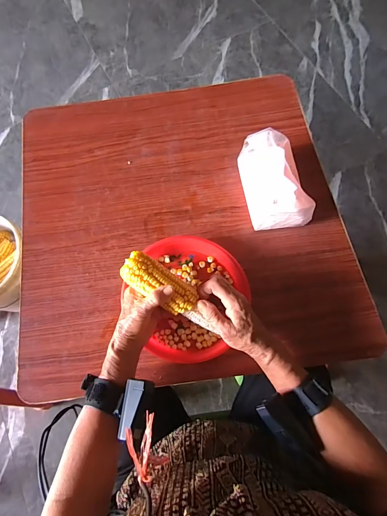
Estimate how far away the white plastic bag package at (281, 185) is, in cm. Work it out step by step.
Opposite edges: (262, 129), (287, 227)
Actual size ≈ 17.9 cm
Apparent size = √((287 − 262)² + (227 − 129)²) = 101 px
Focal length ≈ 290 px
Distance = focal length × actual size / apparent size = 290 × 17.9 / 101 = 51.4 cm
